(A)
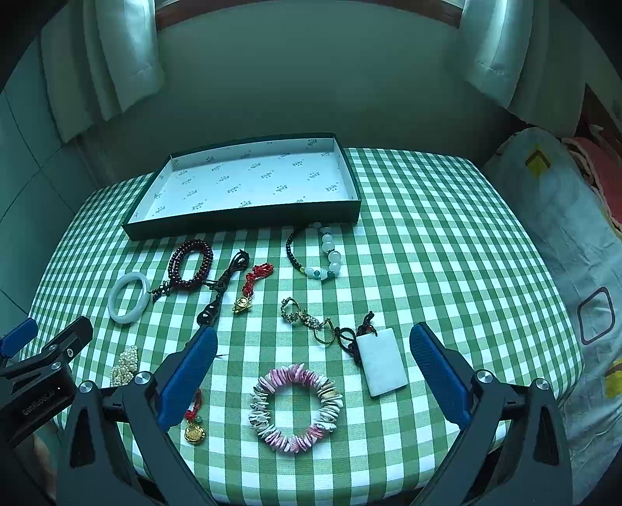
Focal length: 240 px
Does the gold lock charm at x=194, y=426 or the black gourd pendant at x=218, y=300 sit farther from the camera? Of the gold lock charm at x=194, y=426 and the black gourd pendant at x=218, y=300, the camera is farther from the black gourd pendant.
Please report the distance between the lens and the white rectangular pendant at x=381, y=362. The white rectangular pendant at x=381, y=362 lies at roughly 18.2 cm from the camera.
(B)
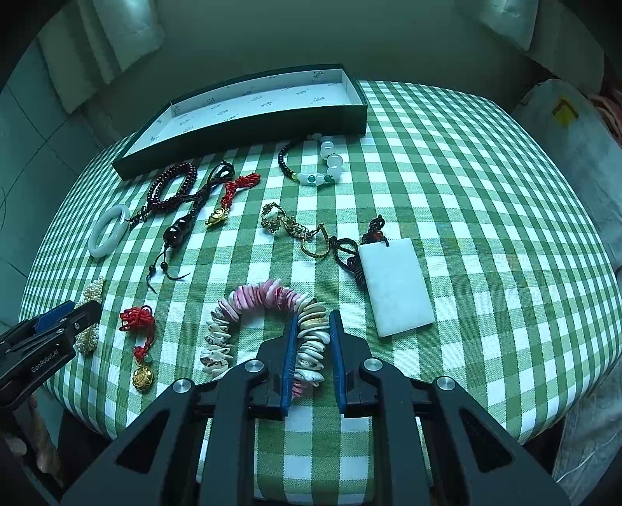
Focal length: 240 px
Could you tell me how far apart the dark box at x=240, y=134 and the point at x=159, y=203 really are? The vector from the dark box at x=240, y=134 to the point at x=159, y=203 has a length of 10.8 cm.
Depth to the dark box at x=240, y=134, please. From the lens, the dark box at x=240, y=134 is about 21.7 cm away.
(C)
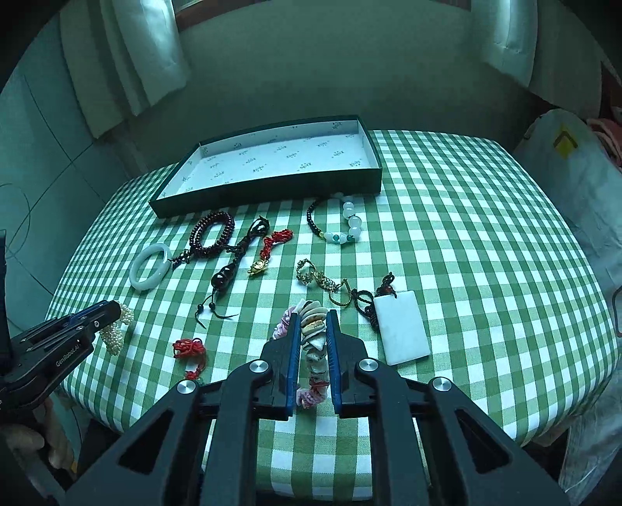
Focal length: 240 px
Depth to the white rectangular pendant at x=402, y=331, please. The white rectangular pendant at x=402, y=331 is at a depth of 16.4 cm.
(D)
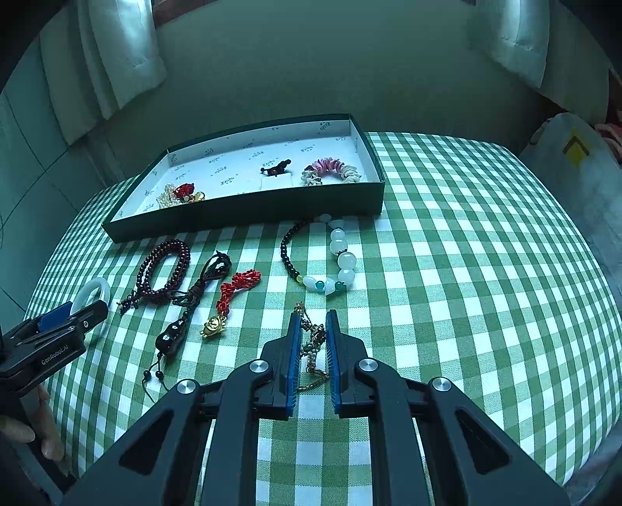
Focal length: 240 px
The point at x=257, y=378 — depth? The photo places the point at x=257, y=378 at a depth of 6.9 cm.
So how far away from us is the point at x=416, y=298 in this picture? The point at x=416, y=298 appears at a camera distance of 15.4 cm.
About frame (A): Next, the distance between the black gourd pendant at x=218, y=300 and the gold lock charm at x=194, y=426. Between the black gourd pendant at x=218, y=300 and the gold lock charm at x=194, y=426, the distance is 12.7 cm.
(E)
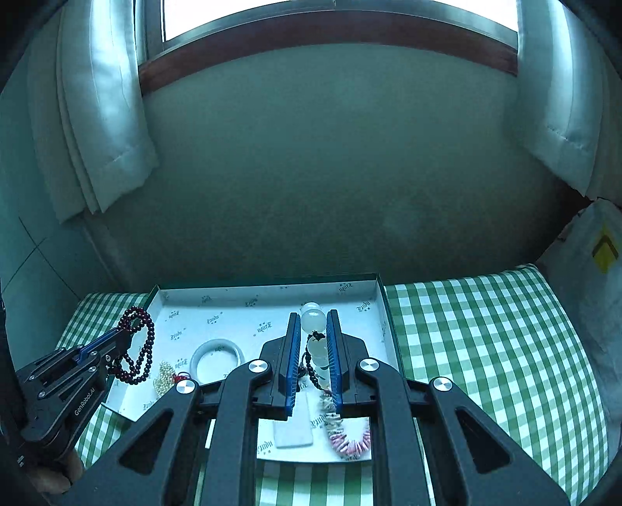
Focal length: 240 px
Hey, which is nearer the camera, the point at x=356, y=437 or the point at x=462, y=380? Of the point at x=356, y=437 and the point at x=462, y=380, nearest the camera position is the point at x=356, y=437.
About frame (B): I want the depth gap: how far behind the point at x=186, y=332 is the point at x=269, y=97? The additional distance from the camera to the point at x=269, y=97, beyond the point at x=186, y=332, is 17.3 cm.
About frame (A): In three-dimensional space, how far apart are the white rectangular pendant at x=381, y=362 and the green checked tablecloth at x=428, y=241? The 3D distance between the white rectangular pendant at x=381, y=362 and the green checked tablecloth at x=428, y=241 comes to 17.0 cm.
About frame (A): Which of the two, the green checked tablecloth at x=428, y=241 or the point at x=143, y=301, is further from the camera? Checking the green checked tablecloth at x=428, y=241 against the point at x=143, y=301, the farther from the camera turns out to be the green checked tablecloth at x=428, y=241.
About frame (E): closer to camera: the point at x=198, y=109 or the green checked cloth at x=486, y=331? Depth-wise, of the point at x=198, y=109 and the green checked cloth at x=486, y=331, the nearer is the green checked cloth at x=486, y=331.
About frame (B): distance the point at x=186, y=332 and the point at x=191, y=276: The direct distance between the point at x=186, y=332 and the point at x=191, y=276 works out to 4.1 cm.
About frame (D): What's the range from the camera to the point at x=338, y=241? The depth of the point at x=338, y=241 is 18.0 cm.
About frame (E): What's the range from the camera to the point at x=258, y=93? The range from the camera to the point at x=258, y=93 is 34.7 cm.
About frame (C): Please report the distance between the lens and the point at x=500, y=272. From the lens, the point at x=500, y=272 is about 19.0 cm away.
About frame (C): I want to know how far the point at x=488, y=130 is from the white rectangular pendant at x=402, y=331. The distance from the point at x=488, y=130 to the white rectangular pendant at x=402, y=331 is 78.2 cm.
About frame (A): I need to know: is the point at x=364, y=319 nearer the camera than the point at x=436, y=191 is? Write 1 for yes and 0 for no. 1
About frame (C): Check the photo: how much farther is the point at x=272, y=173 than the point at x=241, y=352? The range offset of the point at x=272, y=173 beyond the point at x=241, y=352 is 15.7 cm.
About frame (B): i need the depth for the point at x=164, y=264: Seen from the camera, the point at x=164, y=264 lies at a depth of 15.6 cm.
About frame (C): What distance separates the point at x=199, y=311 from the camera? The point at x=199, y=311 appears at a camera distance of 20.4 cm.
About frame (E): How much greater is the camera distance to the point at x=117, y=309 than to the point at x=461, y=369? Compared with the point at x=461, y=369, the point at x=117, y=309 is farther from the lens by 11.4 cm.
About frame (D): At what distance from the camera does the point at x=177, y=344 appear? As far as I can tell, the point at x=177, y=344 is 14.1 cm from the camera.
